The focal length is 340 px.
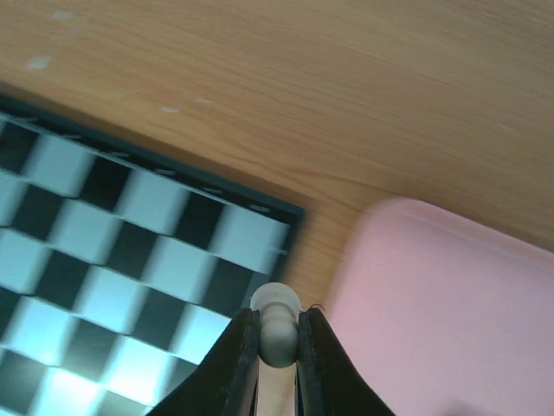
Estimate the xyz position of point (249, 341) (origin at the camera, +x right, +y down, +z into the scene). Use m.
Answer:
(-0.006, 0.029, 0.074)

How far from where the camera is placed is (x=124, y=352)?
0.654 ft

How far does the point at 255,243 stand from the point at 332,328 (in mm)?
72

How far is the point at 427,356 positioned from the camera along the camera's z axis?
0.698 feet

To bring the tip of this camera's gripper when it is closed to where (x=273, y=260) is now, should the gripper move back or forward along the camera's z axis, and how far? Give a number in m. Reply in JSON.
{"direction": "forward", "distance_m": 0.111}

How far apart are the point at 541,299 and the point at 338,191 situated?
0.148 m

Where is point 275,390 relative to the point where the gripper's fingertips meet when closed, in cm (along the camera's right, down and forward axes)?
(-0.2, 8.1, 11.7)

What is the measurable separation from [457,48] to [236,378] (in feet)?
0.875

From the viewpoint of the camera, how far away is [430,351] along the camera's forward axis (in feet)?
0.699

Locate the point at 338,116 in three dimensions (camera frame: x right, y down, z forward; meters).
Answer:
(0.042, -0.062, 0.233)

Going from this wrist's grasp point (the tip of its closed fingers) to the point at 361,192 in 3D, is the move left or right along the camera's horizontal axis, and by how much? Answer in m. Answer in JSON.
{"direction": "right", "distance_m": 0.055}

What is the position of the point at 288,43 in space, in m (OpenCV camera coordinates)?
(0.008, -0.116, 0.239)

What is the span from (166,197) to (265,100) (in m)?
0.094

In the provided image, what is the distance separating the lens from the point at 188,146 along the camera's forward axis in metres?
0.230

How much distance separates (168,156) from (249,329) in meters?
0.162

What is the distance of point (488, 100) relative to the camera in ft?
0.769

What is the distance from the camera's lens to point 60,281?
0.667 ft

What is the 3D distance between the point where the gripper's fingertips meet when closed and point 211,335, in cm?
12.0

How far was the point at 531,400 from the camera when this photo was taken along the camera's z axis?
0.210m

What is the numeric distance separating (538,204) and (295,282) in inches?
6.78

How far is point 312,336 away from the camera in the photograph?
73 mm

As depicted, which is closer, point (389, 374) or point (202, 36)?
point (389, 374)

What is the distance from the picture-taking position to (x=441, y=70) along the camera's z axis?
0.237 meters

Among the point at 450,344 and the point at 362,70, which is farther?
the point at 362,70

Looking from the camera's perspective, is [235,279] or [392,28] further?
[392,28]
